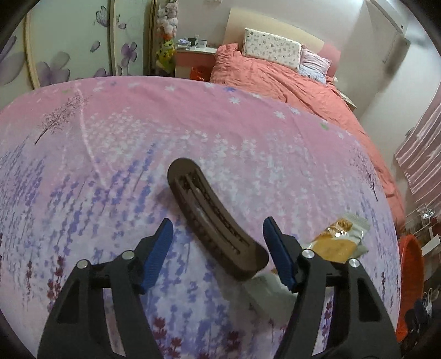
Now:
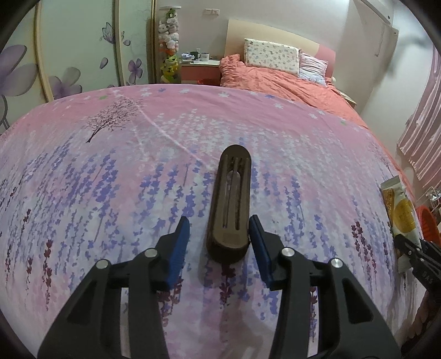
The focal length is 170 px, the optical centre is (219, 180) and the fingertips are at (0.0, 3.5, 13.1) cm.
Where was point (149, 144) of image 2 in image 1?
[70, 151]
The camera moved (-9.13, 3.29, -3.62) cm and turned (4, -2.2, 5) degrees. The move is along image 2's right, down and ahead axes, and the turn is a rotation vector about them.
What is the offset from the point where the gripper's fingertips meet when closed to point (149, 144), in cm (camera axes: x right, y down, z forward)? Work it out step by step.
In image 1: (70, 151)
Lens distortion: too large to triangulate
Depth ~ 18.4 cm
Right of the camera ~ -8.1 cm
Down from the camera ~ -4.1 cm
From the fingertips = (right, down, depth) - fingertips = (-8.1, -4.1, 18.4) - (0.0, 3.5, 13.1) = (-8.1, -7.6, 5.3) cm
Is that point where the fingertips would close? no
